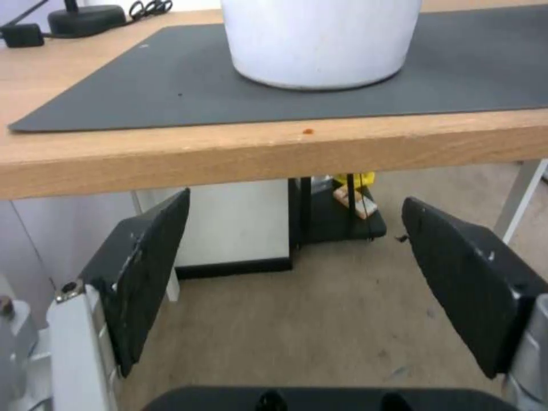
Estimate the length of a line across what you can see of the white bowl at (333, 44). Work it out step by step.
Real size ~ 17.0 cm
Edges: (229, 44), (409, 44)
Size in the image = 409 - 229 = 180 px
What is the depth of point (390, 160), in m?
0.204
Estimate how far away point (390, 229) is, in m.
1.278
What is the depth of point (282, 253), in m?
1.135
